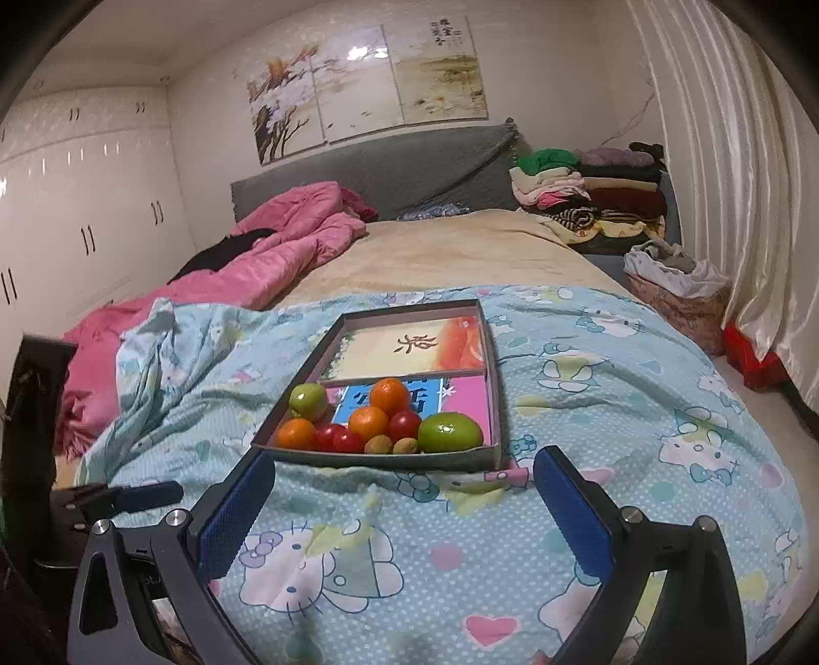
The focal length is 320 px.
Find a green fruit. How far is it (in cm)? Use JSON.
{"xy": [445, 433], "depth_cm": 23.5}
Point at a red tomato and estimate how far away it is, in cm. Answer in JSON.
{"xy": [405, 423], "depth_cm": 26.5}
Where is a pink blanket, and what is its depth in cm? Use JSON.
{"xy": [311, 220], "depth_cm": 149.9}
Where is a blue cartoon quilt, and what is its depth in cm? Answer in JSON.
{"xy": [353, 567], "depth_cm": 18.7}
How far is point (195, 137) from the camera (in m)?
1.822
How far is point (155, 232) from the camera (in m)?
1.868
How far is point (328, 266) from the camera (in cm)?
99.5
